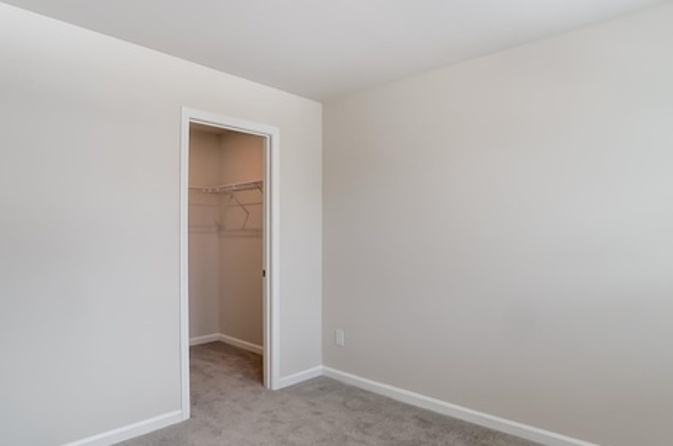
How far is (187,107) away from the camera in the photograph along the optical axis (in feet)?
9.63

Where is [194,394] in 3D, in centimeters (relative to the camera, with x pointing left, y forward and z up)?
(110, 331, -134)

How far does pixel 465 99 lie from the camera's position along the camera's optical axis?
2.92m

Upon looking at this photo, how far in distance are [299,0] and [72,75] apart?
1.37 metres

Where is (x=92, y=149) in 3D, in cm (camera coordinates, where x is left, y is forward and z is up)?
(142, 252, 42)

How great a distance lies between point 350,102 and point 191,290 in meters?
2.84

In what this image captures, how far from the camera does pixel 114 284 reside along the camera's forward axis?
2586 mm

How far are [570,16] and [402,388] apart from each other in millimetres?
2645

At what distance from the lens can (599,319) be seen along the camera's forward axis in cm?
235

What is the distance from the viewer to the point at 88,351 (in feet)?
8.10

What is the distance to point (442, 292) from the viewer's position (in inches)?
119

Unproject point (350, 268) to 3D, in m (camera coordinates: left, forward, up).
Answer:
(-0.12, 3.64, -0.39)

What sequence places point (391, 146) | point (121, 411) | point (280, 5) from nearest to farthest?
point (280, 5) → point (121, 411) → point (391, 146)

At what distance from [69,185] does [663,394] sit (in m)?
3.35

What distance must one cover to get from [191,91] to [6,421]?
7.18ft

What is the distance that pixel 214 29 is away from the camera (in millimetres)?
2473

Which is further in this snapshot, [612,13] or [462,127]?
[462,127]

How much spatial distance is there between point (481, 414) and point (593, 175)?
1649 mm

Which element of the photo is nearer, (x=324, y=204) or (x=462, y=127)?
(x=462, y=127)

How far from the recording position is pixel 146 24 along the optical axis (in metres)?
2.41

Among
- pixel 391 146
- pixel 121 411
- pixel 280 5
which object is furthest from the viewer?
pixel 391 146

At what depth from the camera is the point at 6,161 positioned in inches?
87.6

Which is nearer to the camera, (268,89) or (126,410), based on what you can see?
(126,410)
